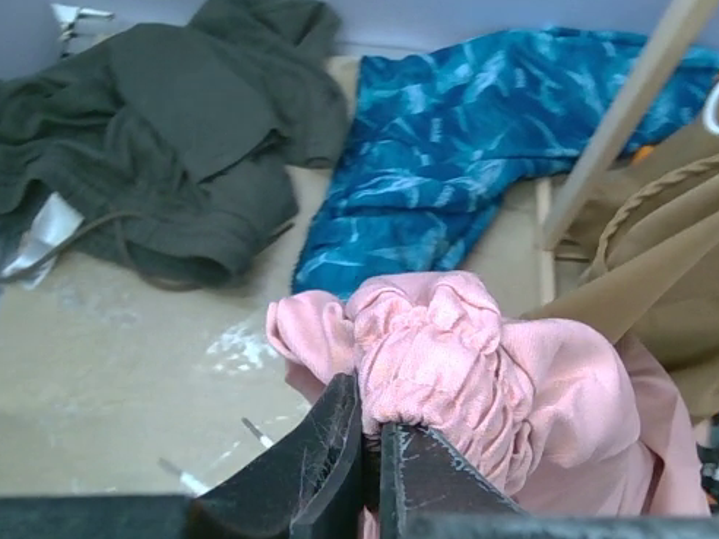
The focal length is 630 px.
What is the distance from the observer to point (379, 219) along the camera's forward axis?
529 mm

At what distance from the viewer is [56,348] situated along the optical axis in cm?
54.9

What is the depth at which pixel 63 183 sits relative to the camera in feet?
1.887

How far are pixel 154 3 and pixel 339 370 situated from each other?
695 millimetres

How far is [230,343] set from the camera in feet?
1.808

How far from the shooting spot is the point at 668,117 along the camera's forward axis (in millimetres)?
649

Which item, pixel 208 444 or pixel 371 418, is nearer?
pixel 371 418

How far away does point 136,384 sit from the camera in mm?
535

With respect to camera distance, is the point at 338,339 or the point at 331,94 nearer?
the point at 338,339

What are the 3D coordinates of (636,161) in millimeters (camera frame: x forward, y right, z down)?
(620, 283, -110)

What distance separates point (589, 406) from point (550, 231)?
0.420 meters

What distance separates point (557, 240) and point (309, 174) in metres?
0.249

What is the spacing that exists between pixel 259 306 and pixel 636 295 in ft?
1.222

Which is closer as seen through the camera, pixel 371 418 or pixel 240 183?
pixel 371 418

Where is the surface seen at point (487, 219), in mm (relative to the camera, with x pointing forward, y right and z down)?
(581, 120, -46)

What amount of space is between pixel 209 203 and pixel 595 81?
42.2 cm

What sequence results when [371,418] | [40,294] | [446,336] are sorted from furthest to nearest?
[40,294]
[446,336]
[371,418]

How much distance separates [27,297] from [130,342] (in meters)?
0.103

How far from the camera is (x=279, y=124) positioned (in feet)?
1.992

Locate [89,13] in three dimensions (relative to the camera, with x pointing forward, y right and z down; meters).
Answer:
(0.741, -0.304, -0.290)

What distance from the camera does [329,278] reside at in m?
0.507

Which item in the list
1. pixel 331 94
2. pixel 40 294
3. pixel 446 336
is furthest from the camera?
pixel 331 94

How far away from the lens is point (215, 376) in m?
0.539
